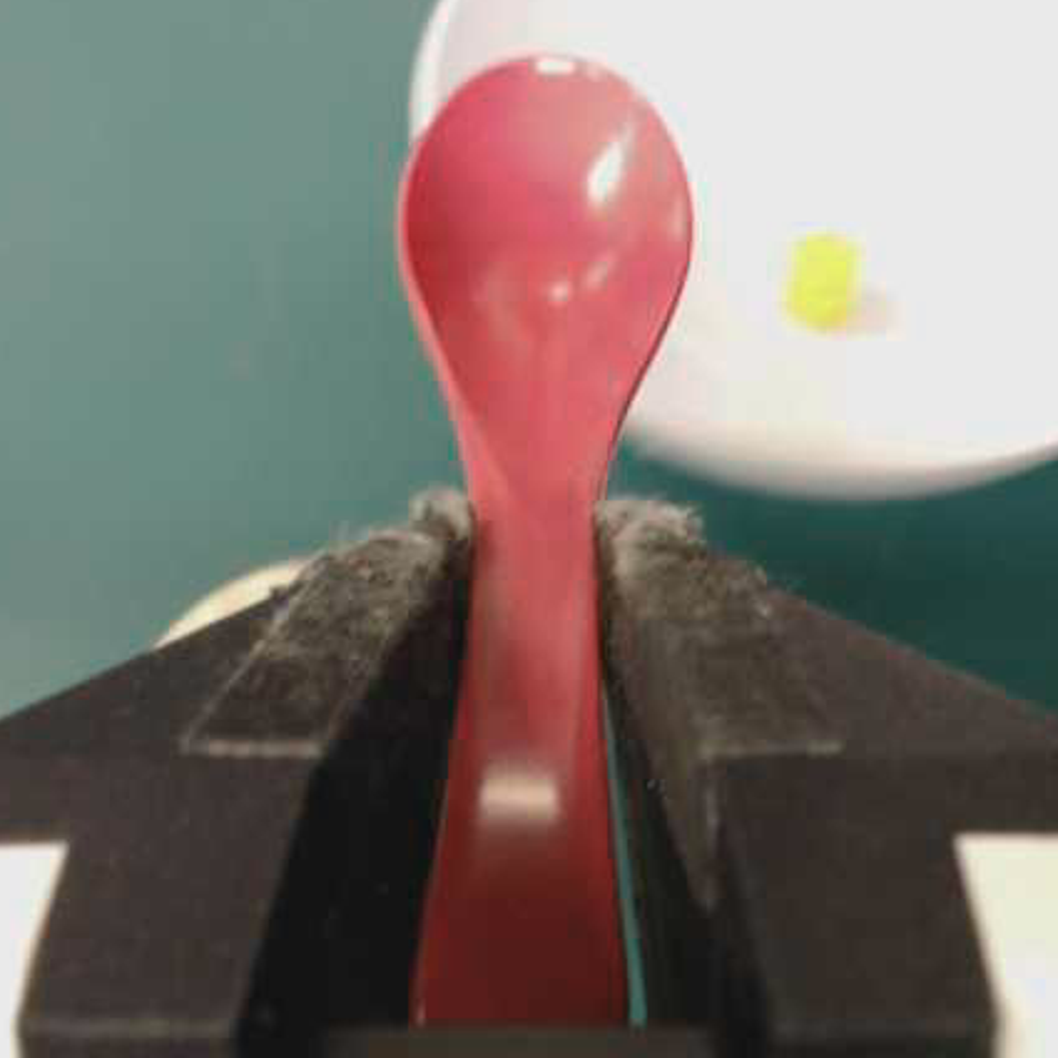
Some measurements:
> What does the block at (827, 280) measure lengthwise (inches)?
Around 0.8 inches.
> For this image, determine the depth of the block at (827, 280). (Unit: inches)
Around 12.4 inches.
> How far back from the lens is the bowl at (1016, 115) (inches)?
Around 13.1 inches.
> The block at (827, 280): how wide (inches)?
Around 0.5 inches.
